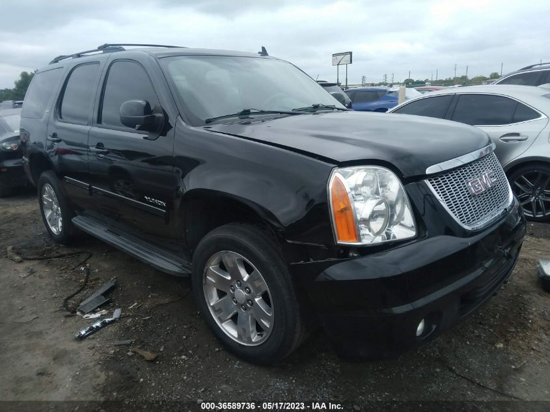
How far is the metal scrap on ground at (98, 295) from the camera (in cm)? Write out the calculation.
Endpoints: (76, 311), (116, 279)
True size ≈ 41.0 cm
Size in pixels = √((116 - 76)² + (311 - 279)²) = 51 px
Focal length ≈ 410 px
Distance from the camera = focal length × true size / size in pixels = 410 × 41.0 / 51 = 329.6 cm
